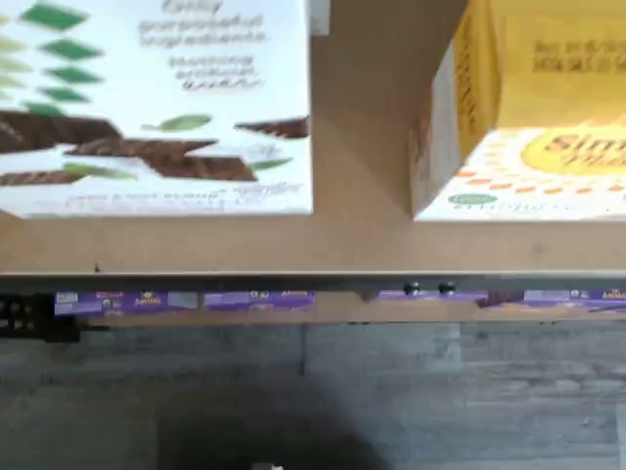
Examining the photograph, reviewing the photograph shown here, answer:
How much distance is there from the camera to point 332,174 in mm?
297

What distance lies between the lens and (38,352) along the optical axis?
1.011 meters

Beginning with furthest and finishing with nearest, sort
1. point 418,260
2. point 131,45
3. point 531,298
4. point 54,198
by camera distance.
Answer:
point 531,298
point 418,260
point 54,198
point 131,45

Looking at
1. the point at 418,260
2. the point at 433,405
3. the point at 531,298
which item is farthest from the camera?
the point at 433,405

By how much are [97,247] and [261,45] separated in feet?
0.648

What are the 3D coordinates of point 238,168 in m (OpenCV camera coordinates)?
(-0.029, -0.027, 0.209)

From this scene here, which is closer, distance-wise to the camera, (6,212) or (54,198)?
(54,198)

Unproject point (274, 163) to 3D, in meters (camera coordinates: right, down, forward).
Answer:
(-0.016, -0.029, 0.205)

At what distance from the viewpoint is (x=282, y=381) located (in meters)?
0.999

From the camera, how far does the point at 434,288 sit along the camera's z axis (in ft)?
1.102

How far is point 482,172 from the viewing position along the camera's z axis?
0.661 ft

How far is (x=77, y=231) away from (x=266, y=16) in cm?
21.3

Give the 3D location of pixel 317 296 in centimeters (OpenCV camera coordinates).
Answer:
(-0.7, 8.2, 95.4)

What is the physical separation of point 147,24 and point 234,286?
0.731 ft

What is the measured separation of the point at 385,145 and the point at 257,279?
95 mm

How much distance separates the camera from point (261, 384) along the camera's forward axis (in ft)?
3.278

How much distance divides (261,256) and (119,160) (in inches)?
4.21

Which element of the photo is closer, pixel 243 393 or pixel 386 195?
pixel 386 195

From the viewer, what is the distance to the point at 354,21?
308 mm

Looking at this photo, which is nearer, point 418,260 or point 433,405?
point 418,260

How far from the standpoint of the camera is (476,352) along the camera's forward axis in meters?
1.005

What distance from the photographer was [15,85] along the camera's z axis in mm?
140

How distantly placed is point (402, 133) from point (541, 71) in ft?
0.460
